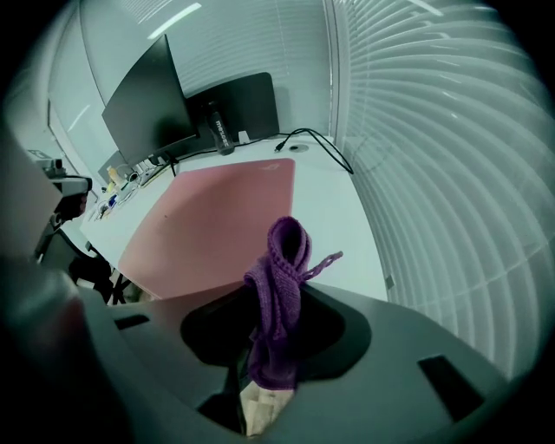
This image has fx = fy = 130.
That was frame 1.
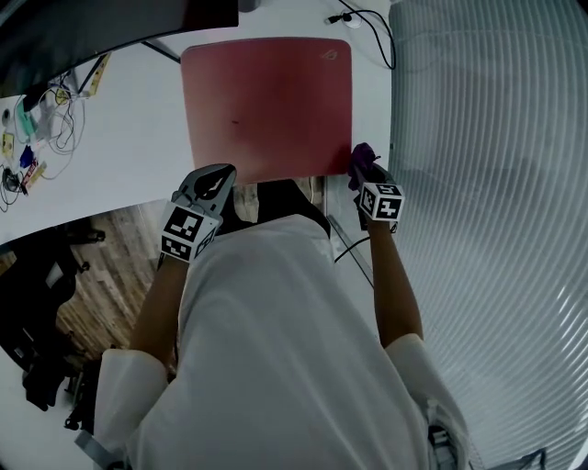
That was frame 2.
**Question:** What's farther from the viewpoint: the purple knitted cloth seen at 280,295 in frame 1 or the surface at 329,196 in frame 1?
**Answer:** the surface at 329,196 in frame 1

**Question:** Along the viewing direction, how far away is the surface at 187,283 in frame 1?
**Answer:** 176 millimeters

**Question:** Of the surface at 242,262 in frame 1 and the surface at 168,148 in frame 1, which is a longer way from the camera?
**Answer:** the surface at 168,148 in frame 1

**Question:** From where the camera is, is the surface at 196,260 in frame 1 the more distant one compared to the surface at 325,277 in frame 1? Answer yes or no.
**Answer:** yes

